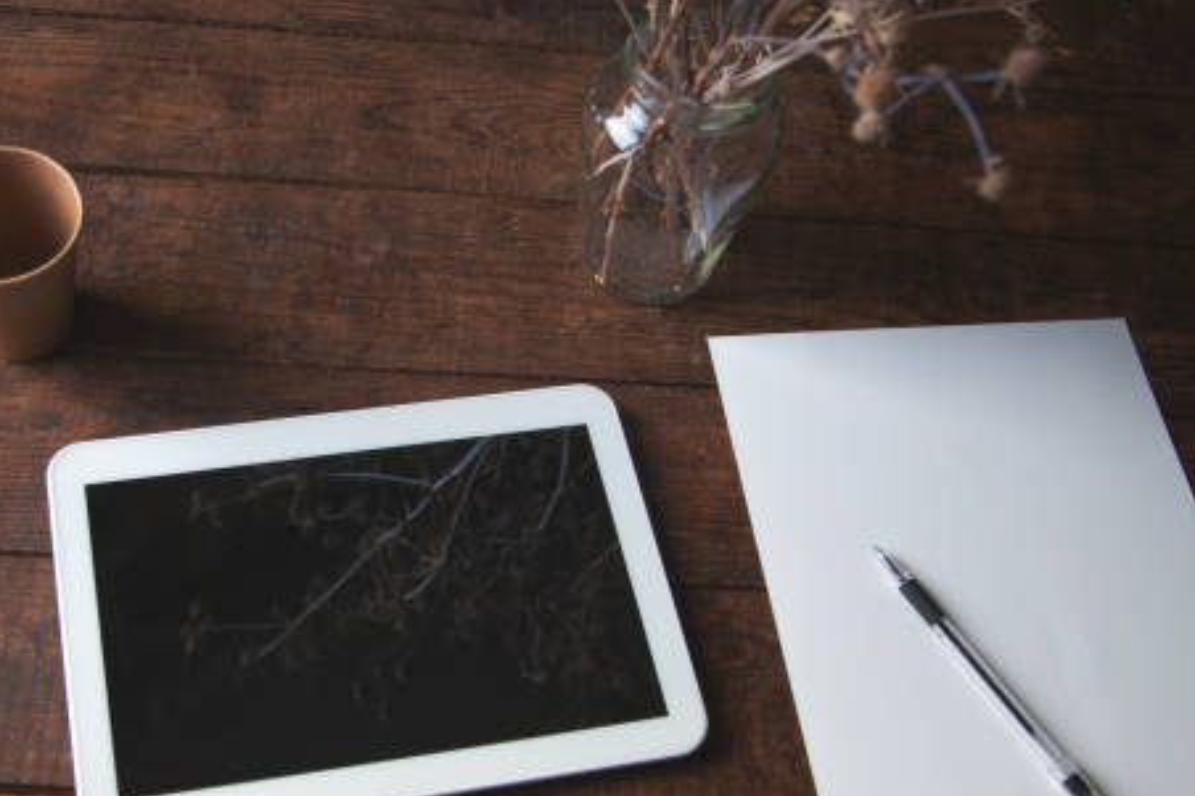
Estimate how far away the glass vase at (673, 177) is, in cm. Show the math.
Edge pixels: (631, 40), (633, 302)
True size ~ 16.2 cm
Apparent size = sqrt((633 - 631)**2 + (302 - 40)**2) = 262 px
Focal length ~ 1300 px
Distance = focal length * true size / apparent size = 1300 * 16.2 / 262 = 80.4 cm
